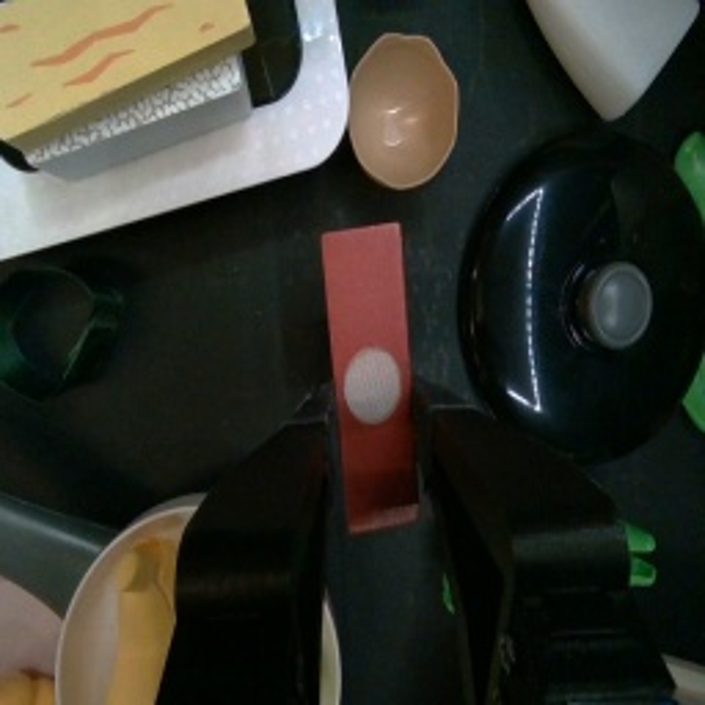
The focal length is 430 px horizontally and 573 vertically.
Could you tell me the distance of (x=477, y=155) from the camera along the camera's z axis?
19.9 cm

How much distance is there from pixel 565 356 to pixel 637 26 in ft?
0.352

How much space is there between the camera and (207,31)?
4.78 inches

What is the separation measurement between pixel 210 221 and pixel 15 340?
0.297 ft

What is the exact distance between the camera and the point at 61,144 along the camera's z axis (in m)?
0.130

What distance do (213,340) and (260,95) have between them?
0.278 ft

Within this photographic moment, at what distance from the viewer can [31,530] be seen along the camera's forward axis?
16.5cm

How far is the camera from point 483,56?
0.195 m

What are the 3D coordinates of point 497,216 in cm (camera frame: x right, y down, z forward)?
(6.3, -4.5, 19.2)

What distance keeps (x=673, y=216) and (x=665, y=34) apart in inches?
2.24

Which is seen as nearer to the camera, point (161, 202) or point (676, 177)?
point (161, 202)

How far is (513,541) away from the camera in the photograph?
72 millimetres

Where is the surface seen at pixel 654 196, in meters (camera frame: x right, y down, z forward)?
(0.131, -0.051, 0.188)

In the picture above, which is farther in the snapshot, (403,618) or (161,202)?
(403,618)

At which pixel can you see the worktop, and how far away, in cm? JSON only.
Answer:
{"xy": [249, 362], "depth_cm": 20.0}

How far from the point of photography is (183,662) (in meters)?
0.067

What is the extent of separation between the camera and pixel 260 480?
0.287 ft

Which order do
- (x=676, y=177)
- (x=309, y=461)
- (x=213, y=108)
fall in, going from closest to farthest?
(x=309, y=461), (x=213, y=108), (x=676, y=177)
